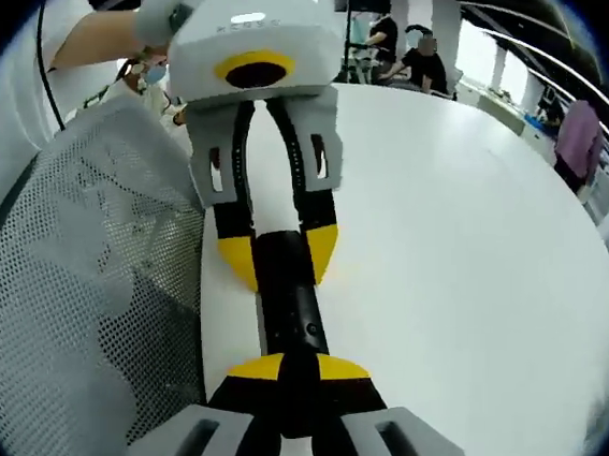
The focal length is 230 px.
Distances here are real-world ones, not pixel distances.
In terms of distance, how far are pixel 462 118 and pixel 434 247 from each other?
0.606m

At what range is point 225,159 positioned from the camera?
0.123 m

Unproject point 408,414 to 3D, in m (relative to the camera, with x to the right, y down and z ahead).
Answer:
(0.031, 0.054, 0.044)

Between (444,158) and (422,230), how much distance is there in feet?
0.646

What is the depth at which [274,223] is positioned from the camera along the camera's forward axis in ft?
0.698

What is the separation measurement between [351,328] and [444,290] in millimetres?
91

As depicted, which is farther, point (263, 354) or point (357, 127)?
point (357, 127)

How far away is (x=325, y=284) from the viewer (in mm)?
170

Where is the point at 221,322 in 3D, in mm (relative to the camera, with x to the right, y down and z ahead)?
(-60, 68, 147)

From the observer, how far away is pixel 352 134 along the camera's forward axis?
0.345 metres

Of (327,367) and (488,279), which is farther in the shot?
(488,279)

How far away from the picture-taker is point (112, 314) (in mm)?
101

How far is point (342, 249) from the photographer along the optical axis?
19.3 cm

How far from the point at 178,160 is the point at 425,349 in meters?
0.309

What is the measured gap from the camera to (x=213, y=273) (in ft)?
0.573

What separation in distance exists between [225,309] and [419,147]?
0.368 m

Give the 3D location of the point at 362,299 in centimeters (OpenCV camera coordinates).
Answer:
(4.4, 5.4, 16.1)

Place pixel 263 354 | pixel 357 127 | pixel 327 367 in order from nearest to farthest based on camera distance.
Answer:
1. pixel 327 367
2. pixel 263 354
3. pixel 357 127

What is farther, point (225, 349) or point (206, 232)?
point (206, 232)

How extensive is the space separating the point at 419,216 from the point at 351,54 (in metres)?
1.885

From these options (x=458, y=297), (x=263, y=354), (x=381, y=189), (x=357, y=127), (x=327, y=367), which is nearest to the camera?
(x=327, y=367)

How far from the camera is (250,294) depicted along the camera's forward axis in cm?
16.3

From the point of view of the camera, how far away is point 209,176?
0.126 meters
